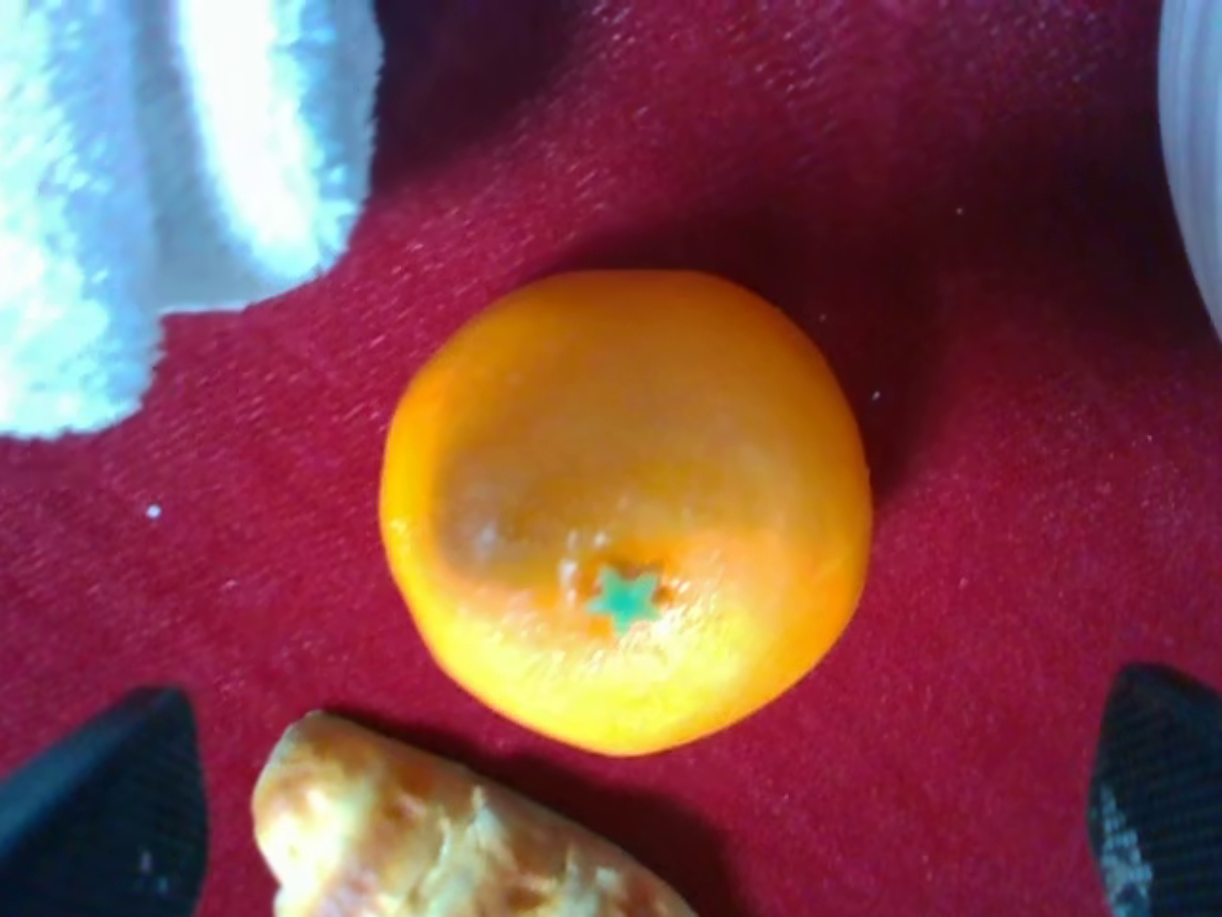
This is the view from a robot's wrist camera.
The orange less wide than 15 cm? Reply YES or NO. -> YES
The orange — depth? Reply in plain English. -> Roughly 15.6 cm.
